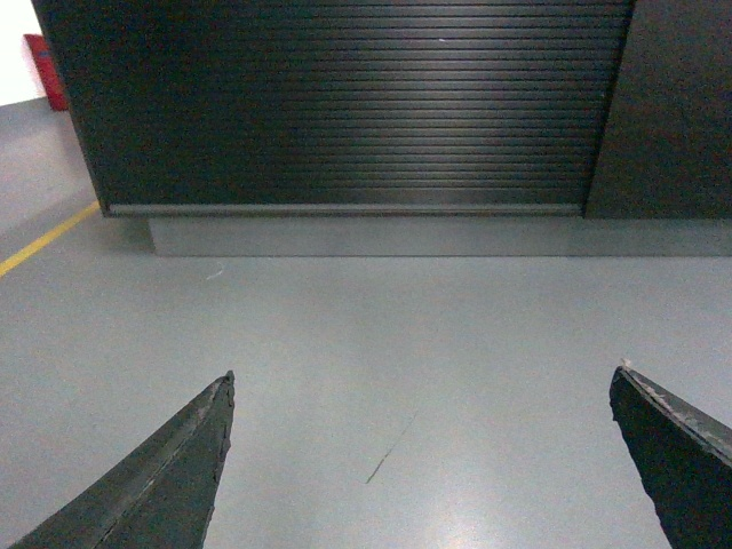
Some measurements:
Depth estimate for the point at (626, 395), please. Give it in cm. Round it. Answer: Roughly 9 centimetres from the viewpoint.
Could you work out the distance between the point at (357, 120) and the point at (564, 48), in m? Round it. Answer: I'd say 0.50 metres.
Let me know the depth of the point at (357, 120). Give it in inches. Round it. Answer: 46 inches.
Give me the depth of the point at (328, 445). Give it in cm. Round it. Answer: Looks like 80 centimetres.
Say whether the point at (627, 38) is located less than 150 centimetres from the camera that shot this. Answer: yes
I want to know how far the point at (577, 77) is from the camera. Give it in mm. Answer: About 1053 millimetres from the camera.
